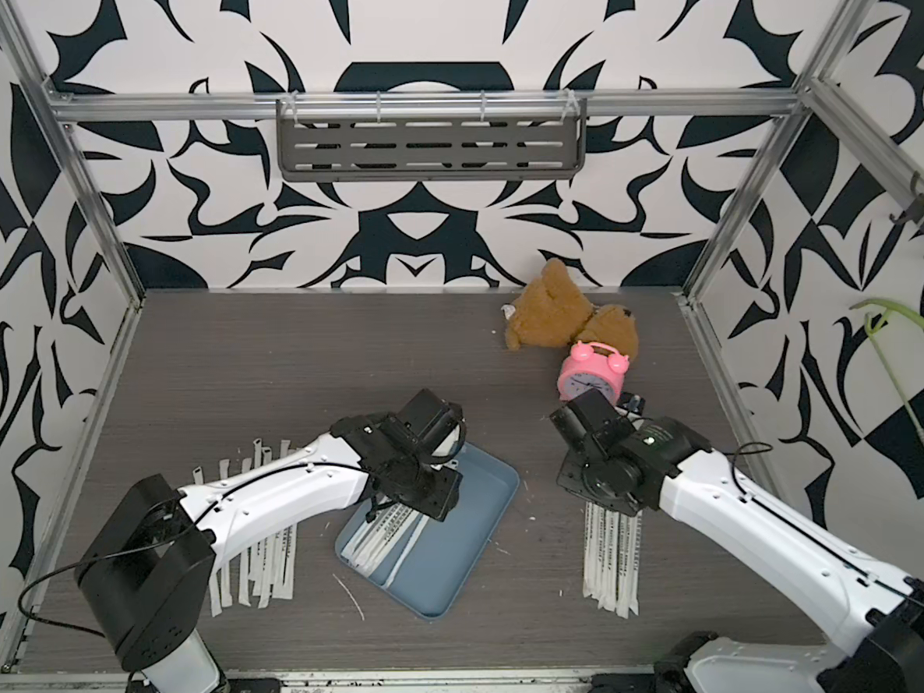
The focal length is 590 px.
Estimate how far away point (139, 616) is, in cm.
44.0
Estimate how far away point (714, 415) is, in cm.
105.7
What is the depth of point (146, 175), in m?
1.061
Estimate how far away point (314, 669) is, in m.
0.789
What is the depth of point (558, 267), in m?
1.105
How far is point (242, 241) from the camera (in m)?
1.173
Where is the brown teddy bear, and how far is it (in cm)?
(553, 312), 107.6 cm
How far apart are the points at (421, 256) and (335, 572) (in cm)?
64.3
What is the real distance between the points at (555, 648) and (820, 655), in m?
0.360
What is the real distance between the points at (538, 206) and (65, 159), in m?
0.848
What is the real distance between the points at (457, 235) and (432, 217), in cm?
7.0
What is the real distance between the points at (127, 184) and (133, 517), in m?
0.794
